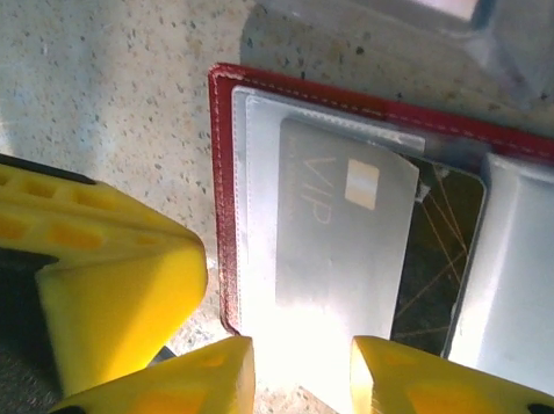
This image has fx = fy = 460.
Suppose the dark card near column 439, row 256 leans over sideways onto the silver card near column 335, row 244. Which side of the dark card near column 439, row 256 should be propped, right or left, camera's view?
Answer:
Left.
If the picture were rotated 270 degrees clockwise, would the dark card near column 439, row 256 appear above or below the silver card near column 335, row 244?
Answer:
Above.
